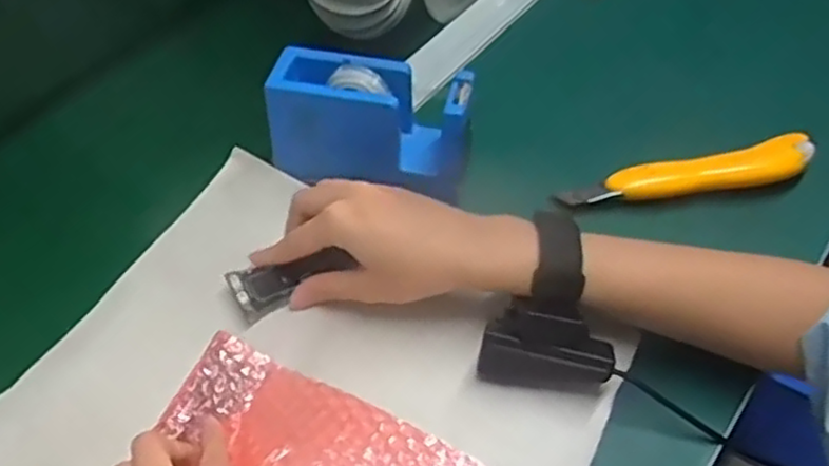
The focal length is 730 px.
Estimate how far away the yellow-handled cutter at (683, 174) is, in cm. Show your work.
Edge pixels: (557, 203), (816, 149)
True span across the view ≈ 18.0 cm
Apparent span = √((816 - 557)² + (203 - 149)²) = 265 px
Distance from the camera = focal length × true span / apparent span = 730 × 18.0 / 265 = 49.6 cm
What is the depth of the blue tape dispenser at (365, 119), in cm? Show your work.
Edge pixels: (266, 110), (468, 136)
True span across the view ≈ 13.6 cm
Apparent span = √((468 - 266)² + (136 - 110)²) = 204 px
Distance from the camera = focal length × true span / apparent span = 730 × 13.6 / 204 = 48.7 cm
